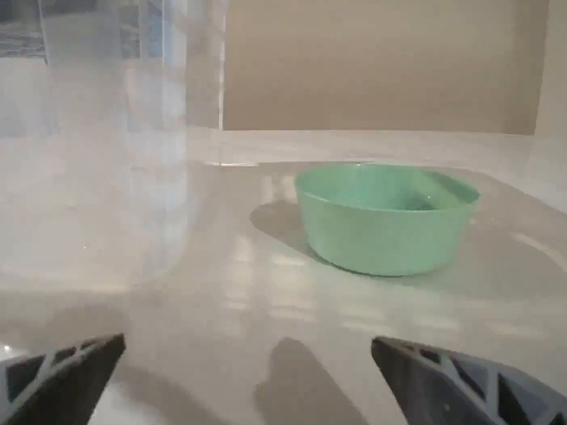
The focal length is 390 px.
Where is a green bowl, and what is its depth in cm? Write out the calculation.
Pixel: (371, 218)
Edges: (300, 213), (465, 226)
Size in pixels = sqrt((465 - 300)^2 + (226 - 213)^2) = 166 px
Actual size ≈ 9.7 cm
Depth = focal length * actual size / size in pixels = 390 * 9.7 / 166 = 22.8 cm
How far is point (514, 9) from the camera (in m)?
1.00
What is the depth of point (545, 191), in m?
0.42
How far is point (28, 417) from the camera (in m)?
0.07
